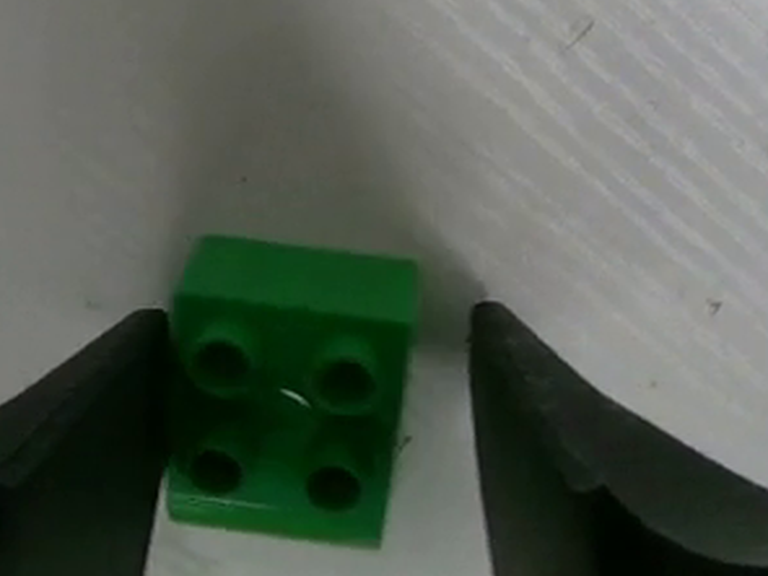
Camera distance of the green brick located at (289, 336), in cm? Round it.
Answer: 13 centimeters
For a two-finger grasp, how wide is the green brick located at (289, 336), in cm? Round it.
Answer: 3 centimeters
